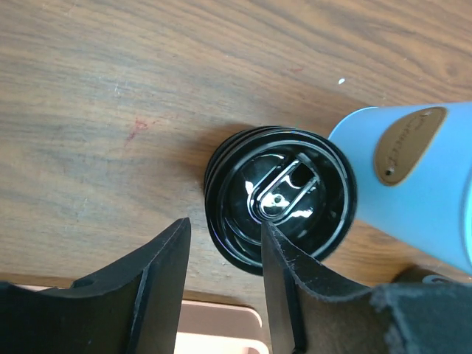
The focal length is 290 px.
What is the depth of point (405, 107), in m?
0.210
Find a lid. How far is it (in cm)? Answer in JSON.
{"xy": [282, 176], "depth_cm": 17.1}
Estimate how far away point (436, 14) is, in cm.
26.2
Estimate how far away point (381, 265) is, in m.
0.300
